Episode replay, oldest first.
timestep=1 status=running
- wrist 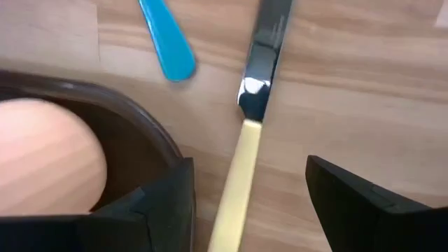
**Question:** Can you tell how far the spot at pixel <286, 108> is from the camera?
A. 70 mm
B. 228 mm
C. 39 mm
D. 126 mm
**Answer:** D

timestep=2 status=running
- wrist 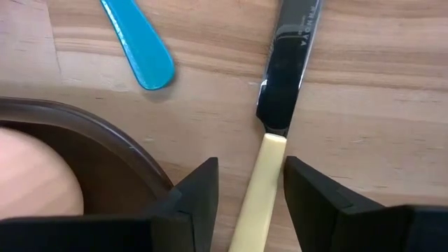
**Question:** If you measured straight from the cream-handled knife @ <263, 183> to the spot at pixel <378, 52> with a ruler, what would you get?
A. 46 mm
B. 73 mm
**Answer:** B

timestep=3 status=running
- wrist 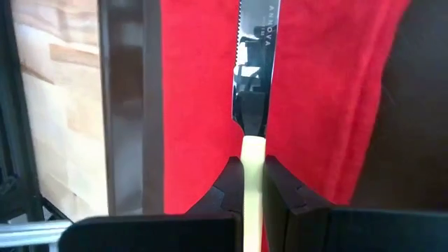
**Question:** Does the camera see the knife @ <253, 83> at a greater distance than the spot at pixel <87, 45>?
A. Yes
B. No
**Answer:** B

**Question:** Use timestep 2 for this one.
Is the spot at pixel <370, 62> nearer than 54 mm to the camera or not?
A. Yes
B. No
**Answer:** B

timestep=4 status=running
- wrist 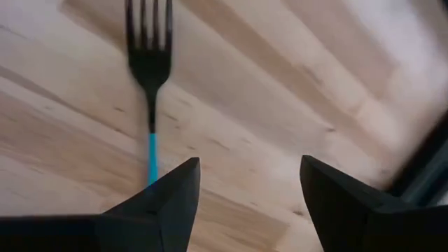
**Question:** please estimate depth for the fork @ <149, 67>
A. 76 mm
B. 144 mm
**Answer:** B

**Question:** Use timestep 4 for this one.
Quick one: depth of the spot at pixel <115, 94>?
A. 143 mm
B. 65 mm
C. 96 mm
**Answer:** A

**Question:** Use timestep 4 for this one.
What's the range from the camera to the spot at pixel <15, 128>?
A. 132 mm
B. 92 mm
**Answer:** A

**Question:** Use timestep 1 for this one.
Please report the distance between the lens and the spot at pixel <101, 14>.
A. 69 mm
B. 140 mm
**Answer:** B

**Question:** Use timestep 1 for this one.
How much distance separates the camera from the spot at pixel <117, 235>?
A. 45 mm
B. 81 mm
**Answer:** A

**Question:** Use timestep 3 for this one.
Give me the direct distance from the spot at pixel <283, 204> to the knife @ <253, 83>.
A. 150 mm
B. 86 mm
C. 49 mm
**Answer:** C

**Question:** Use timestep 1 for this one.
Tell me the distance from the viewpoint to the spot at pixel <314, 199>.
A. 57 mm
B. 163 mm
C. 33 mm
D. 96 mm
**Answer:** D

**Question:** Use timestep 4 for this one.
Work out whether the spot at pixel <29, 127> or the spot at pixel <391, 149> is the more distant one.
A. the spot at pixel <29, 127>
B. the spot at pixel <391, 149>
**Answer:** B

